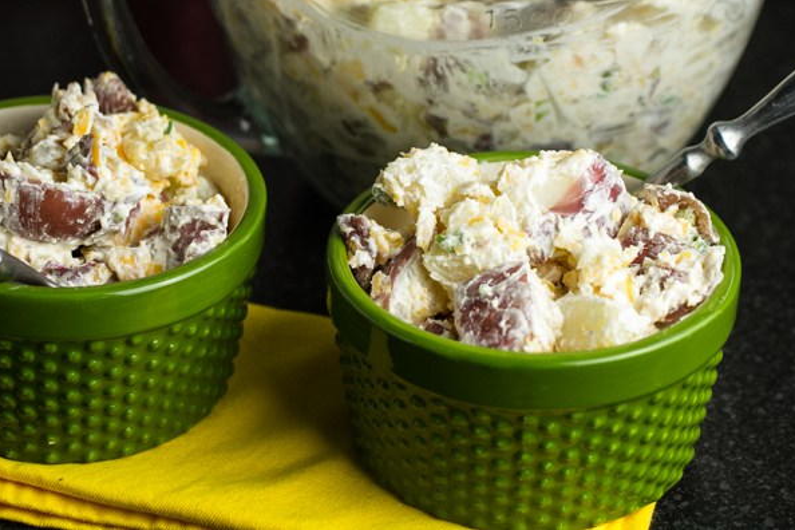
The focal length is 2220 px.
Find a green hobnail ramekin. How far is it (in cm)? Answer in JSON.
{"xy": [72, 336], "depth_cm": 55.3}
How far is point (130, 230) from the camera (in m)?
0.576
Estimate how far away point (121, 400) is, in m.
0.573
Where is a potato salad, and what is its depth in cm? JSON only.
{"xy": [530, 249], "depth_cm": 55.1}
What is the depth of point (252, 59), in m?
0.674
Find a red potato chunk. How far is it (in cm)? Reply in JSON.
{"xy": [42, 208], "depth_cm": 56.3}
